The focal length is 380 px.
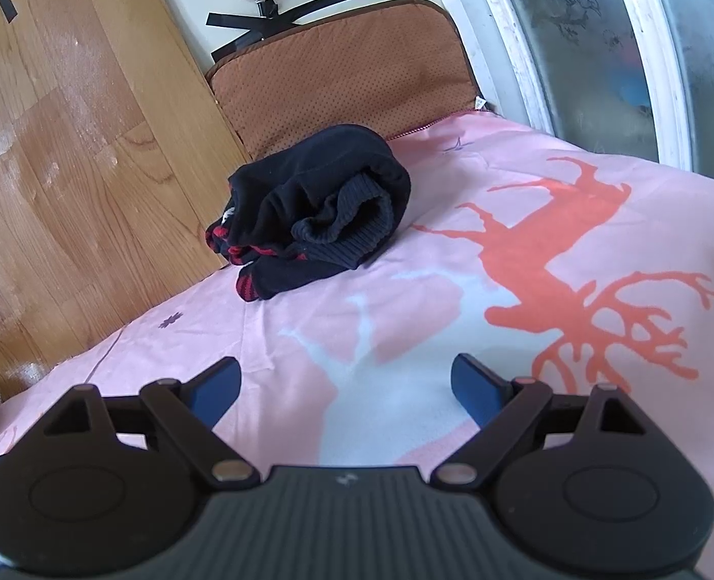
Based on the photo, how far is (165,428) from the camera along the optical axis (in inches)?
2.63

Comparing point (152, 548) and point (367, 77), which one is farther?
point (367, 77)

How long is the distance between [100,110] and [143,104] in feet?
0.204

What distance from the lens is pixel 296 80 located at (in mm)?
372

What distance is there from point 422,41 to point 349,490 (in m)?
0.459

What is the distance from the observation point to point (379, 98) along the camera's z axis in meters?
0.388

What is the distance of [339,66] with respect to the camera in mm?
371

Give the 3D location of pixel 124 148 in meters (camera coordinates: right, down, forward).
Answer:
(-0.277, -0.167, 0.361)

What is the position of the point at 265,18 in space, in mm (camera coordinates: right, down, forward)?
(-106, -316, 344)

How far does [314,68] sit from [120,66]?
9.30 inches

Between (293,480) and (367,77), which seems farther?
(367,77)

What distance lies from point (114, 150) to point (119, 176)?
1.29 inches

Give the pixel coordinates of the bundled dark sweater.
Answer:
(317, 212)

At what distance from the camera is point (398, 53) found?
0.371 meters

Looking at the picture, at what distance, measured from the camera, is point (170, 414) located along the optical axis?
2.86 inches

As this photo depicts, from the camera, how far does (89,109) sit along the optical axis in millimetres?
331

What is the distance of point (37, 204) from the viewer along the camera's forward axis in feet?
1.166
